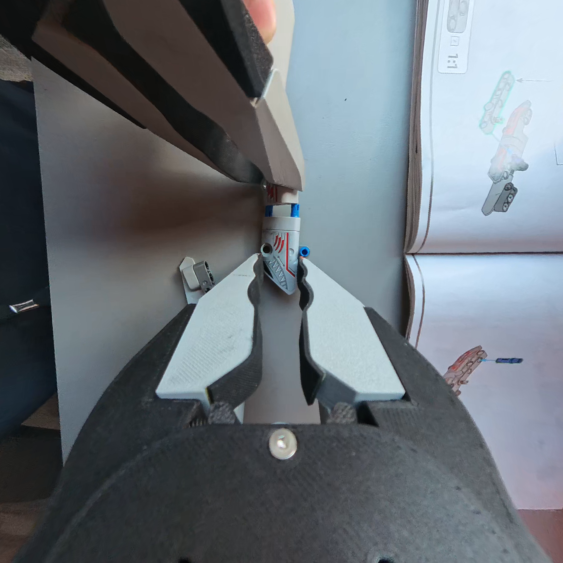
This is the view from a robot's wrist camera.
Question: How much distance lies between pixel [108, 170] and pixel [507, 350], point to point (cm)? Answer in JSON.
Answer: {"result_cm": 28.0}

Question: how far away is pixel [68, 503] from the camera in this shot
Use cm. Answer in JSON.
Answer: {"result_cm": 4.5}

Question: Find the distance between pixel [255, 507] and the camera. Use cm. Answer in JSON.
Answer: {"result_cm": 4.1}

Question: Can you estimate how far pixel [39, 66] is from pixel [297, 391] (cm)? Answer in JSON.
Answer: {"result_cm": 26.1}

